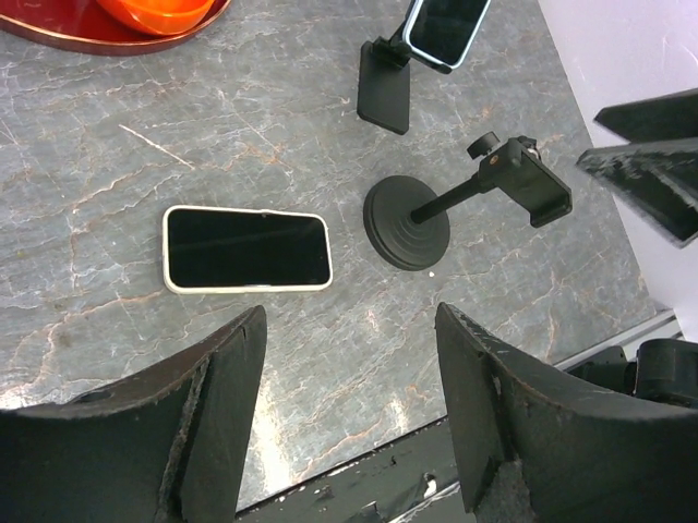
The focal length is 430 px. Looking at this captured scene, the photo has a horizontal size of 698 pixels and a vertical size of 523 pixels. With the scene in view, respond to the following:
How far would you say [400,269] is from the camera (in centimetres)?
47.3

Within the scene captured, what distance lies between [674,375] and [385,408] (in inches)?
12.35

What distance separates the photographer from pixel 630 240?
0.746 meters

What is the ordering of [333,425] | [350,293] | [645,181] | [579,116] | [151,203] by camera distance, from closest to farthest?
[645,181]
[151,203]
[333,425]
[350,293]
[579,116]

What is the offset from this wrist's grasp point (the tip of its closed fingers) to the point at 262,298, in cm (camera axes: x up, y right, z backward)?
(-1.3, -8.2, -23.7)

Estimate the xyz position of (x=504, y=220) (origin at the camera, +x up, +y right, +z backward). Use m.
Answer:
(0.058, 0.204, -0.584)

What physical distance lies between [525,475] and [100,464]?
65 mm

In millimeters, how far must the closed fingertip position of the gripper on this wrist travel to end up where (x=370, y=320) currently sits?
289

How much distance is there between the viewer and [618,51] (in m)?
0.740

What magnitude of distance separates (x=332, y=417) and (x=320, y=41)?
1.377 feet

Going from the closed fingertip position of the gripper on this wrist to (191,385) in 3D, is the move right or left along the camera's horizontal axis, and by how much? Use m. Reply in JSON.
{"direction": "left", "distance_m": 0.030}

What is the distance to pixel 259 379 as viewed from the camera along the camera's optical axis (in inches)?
5.46

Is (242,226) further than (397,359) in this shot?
No

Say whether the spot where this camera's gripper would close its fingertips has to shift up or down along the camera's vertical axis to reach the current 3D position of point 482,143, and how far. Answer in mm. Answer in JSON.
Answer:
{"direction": "up", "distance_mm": 122}

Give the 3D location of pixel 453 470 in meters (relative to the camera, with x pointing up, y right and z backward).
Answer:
(-0.212, 0.100, -0.434)

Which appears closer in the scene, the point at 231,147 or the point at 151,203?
the point at 151,203

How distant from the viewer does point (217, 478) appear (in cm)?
9.7

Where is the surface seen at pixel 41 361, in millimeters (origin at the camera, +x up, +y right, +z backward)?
(-69, -219, -295)

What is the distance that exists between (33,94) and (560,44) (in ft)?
2.805

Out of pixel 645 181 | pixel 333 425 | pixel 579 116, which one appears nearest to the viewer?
pixel 645 181

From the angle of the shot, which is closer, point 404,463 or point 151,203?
point 151,203

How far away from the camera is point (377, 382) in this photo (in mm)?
421

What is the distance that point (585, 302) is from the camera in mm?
625

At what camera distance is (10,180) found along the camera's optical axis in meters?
0.314

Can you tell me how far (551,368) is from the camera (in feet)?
0.296

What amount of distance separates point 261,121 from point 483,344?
391 millimetres

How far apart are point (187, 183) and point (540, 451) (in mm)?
375
